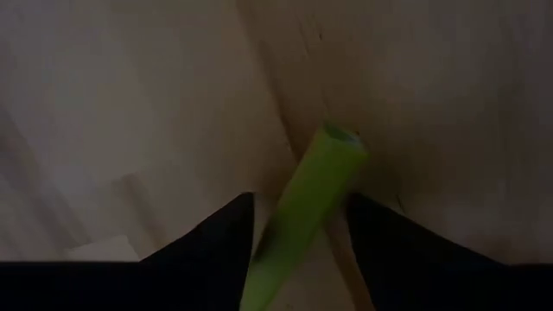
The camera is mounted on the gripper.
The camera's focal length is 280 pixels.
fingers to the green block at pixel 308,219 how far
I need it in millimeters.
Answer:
Distance from the claw tips to the green block at pixel 308,219 is estimated at 18 mm.
